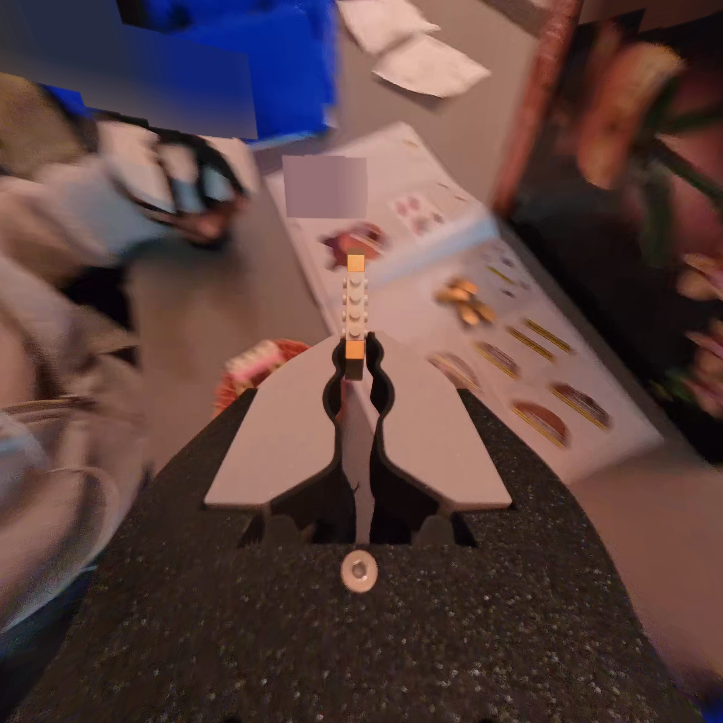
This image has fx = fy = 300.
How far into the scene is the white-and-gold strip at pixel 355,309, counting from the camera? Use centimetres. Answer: roughly 13.4 cm
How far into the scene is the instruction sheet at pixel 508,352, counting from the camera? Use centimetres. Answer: roughly 23.9 cm
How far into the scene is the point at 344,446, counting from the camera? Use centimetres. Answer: roughly 23.0 cm
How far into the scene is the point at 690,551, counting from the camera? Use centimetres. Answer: roughly 17.8 cm
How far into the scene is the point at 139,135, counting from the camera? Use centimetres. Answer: roughly 20.5 cm
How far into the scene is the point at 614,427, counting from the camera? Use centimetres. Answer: roughly 20.9 cm
